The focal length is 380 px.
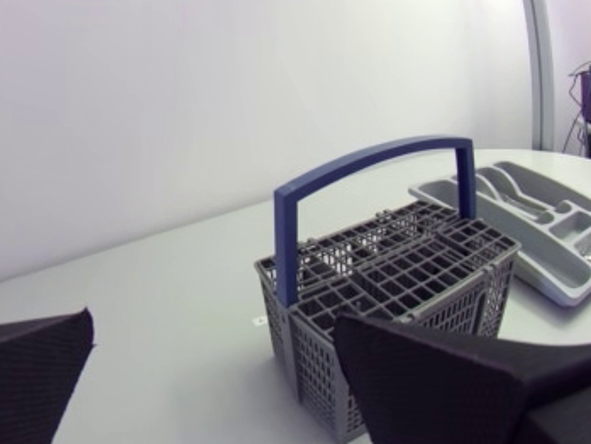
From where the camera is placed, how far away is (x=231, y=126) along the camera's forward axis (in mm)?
762

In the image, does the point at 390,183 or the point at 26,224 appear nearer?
the point at 26,224

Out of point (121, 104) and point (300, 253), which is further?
point (121, 104)

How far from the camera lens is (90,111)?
0.62 metres

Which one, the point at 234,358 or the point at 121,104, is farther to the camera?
the point at 121,104

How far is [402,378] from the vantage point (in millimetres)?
76

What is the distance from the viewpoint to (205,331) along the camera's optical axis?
1.482 feet

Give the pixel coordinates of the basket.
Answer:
(398,314)

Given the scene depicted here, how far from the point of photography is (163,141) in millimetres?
708

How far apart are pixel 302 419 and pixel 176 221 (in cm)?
55.1

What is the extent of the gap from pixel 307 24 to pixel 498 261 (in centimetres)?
67.4

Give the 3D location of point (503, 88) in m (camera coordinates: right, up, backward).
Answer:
(0.753, 0.450, -1.152)

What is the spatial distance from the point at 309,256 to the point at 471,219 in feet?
0.58

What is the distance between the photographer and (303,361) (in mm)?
302

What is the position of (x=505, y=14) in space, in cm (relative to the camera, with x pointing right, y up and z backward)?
(78.9, 71.0, -107.3)

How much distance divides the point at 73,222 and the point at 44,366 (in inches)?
28.14

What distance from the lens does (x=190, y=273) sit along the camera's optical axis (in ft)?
1.93

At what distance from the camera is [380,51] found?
0.88m
